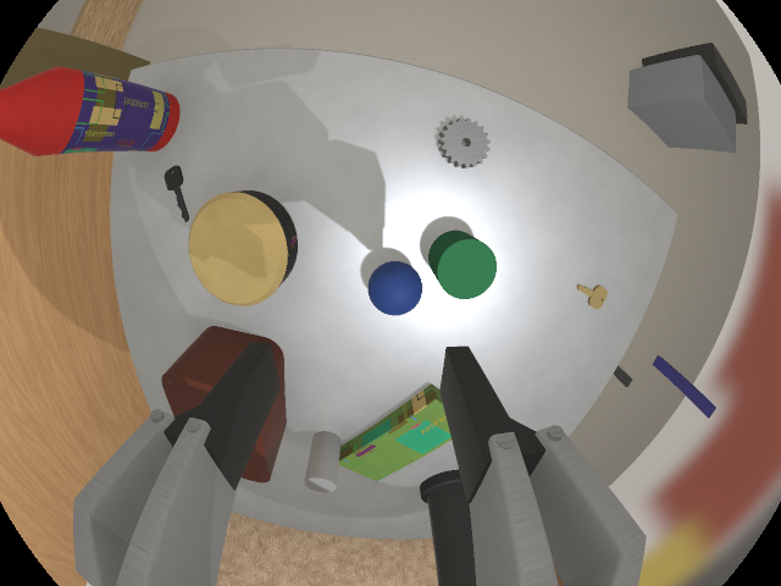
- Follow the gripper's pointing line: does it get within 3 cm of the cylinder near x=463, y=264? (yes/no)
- No.
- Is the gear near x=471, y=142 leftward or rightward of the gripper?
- Right.
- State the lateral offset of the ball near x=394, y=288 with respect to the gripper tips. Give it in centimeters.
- Right 1.8 cm.
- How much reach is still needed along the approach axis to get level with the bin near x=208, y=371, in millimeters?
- Roughly 54 mm.
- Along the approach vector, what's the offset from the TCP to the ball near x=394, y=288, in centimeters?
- Roughly 8.1 cm.
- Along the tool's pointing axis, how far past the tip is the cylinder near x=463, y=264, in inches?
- Roughly 3.3 in.
